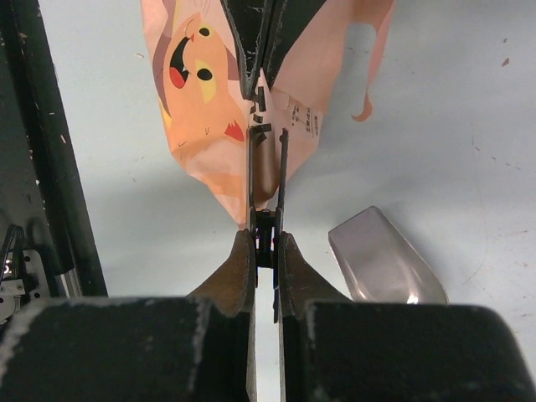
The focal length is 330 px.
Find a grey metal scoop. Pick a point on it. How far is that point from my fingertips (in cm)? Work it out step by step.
Where the fingertips would meet: pixel (268, 240), depth ≈ 14.9 cm
Grey metal scoop: pixel (383, 271), depth ≈ 33.4 cm
Forward = object depth - fingertip depth = 33.4 - 14.9 = 18.5 cm
Right of the fingertips ≈ 11.6 cm
Down from the fingertips ≈ 5.3 cm
Straight-line distance = √(forward² + right² + down²) = √(18.5² + 11.6² + 5.3²) = 22.5 cm
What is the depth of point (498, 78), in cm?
30.8
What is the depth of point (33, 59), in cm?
32.6
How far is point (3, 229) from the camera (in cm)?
33.8
